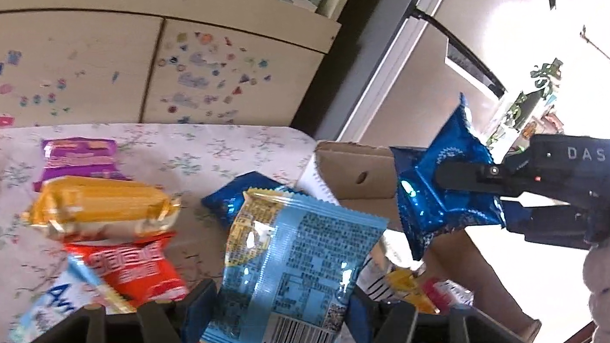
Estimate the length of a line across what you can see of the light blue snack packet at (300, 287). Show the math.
Actual size ≈ 5.2 cm
Endpoints: (224, 265), (348, 302)
Size in pixels = √((348 − 224)² + (302 − 265)²) = 129 px
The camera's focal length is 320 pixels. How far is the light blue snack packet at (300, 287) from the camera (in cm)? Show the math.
Depth = focal length × actual size ÷ size in pixels = 320 × 5.2 ÷ 129 = 12.9 cm
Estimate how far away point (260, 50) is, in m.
0.408
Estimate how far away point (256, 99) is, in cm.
47.1
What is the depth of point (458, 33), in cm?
42.0
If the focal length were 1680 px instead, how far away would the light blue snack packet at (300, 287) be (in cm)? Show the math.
Depth = focal length × actual size ÷ size in pixels = 1680 × 5.2 ÷ 129 = 67.7 cm
